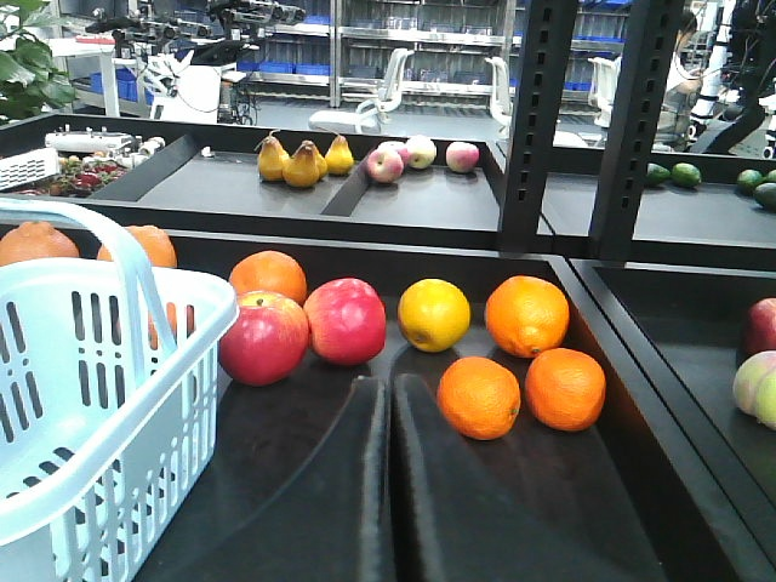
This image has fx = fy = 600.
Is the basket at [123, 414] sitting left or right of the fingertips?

Left

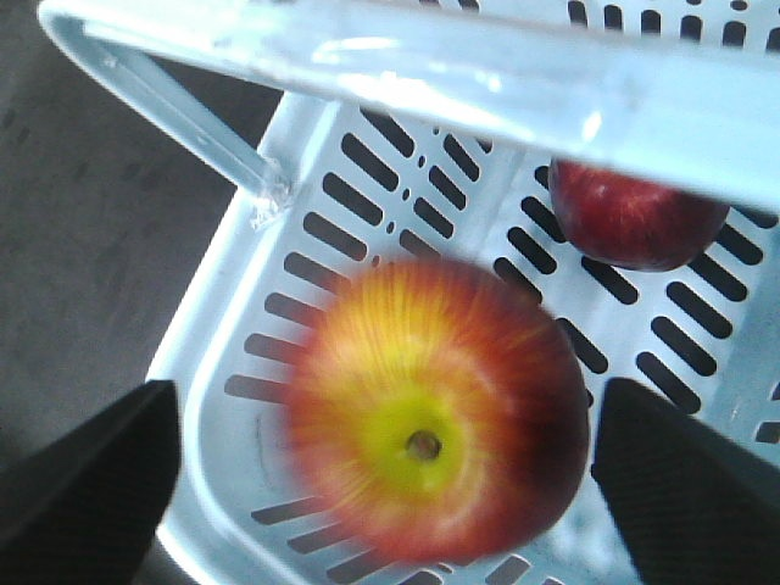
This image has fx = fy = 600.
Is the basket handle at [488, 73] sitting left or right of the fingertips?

Right

